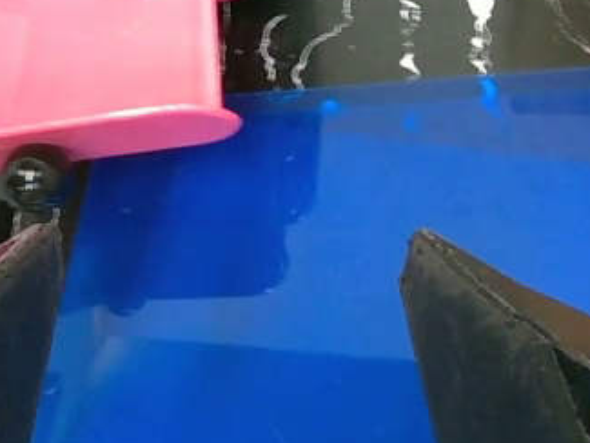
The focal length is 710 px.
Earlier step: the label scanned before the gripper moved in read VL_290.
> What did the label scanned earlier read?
VL_290
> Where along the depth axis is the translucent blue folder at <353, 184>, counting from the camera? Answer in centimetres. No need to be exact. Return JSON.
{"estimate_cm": 34}
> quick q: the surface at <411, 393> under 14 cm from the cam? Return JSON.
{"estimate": false}
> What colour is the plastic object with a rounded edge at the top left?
Pink
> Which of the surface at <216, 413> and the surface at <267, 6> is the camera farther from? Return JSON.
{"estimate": "surface at <267, 6>"}
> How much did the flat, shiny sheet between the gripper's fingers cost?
The photo doesn't show its price, so I can't tell.
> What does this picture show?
A gripper's two dark fingers are over a glossy, flat blue sheet on a dark, shiny surface, with a pink plastic object at the top left.
